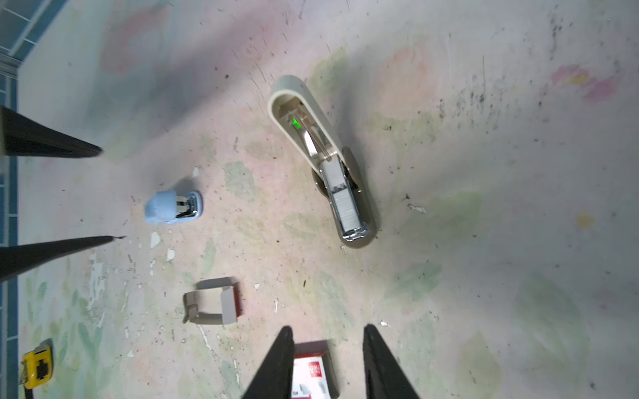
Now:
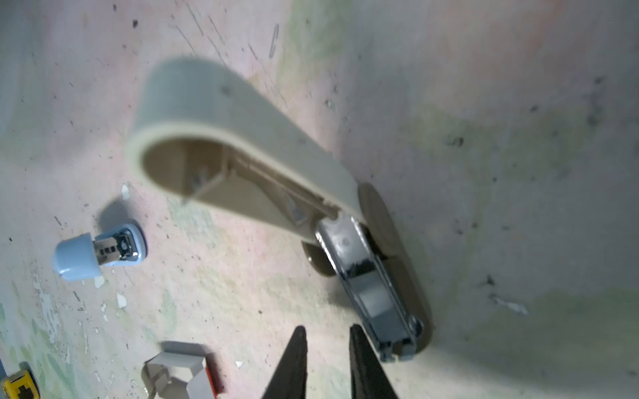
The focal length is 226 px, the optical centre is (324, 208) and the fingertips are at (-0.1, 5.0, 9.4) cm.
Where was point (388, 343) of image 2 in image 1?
[350, 230]
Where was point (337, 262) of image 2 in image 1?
[328, 185]
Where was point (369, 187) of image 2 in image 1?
[348, 149]
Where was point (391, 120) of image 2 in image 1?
[359, 120]
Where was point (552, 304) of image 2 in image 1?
[436, 204]
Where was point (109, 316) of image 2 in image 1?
[155, 270]
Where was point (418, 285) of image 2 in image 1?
[372, 204]
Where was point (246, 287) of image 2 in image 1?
[270, 225]
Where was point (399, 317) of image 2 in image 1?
[357, 216]
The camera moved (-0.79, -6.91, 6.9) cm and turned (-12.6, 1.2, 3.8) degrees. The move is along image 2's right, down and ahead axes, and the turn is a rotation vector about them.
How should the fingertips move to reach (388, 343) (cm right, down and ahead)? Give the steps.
Match in image 1: (350, 230)
Lens distortion: small
With the camera's turn undone = (350, 230) rotated by (12.6, -1.2, -3.8) degrees = (345, 179)
Parallax in y = 179 - 343 = -164 px
Pixels from centre = 179 - 208 = -29 px
Depth = (focal length × move down - pixels from centre × move ahead) / parallax = (226 × (-6.91) - (-29) × 6.9) / (-164) = (-1561.66 - (-200.1)) / (-164) = -1361.56 / (-164) = 8.3 cm
Right of the camera ≈ 2.3 cm
Down from the camera ≈ 4.6 cm
From the fingertips = (right, down, depth) - fingertips = (2.3, 4.6, 8.3) - (-0.1, 5.0, 9.4) = (2.4, -0.4, -1.1) cm
Is that point where the fingertips would close? maybe
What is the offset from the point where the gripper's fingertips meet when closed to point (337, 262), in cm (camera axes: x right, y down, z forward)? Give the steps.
Match in image 1: (328, 185)
Lens distortion: small
With the camera's turn undone = (328, 185) rotated by (12.6, -1.2, -3.8) degrees = (320, 133)
Parallax in y = 133 - 262 = -129 px
Pixels from centre = 133 - 208 = -75 px
Depth = (focal length × move down - pixels from centre × move ahead) / parallax = (226 × (-6.91) - (-75) × 6.9) / (-129) = (-1561.66 - (-517.5)) / (-129) = -1044.16 / (-129) = 8.1 cm
Right of the camera = (x - centre x) × depth / focal length = (337 - 324) × 8.1 / 226 = 0.5 cm
Down from the camera = (y - centre y) × depth / focal length = (262 - 208) × 8.1 / 226 = 1.9 cm
From the fingertips = (right, down, depth) - fingertips = (0.5, 1.9, 8.1) - (-0.1, 5.0, 9.4) = (0.6, -3.1, -1.3) cm
Is that point where the fingertips would close? no
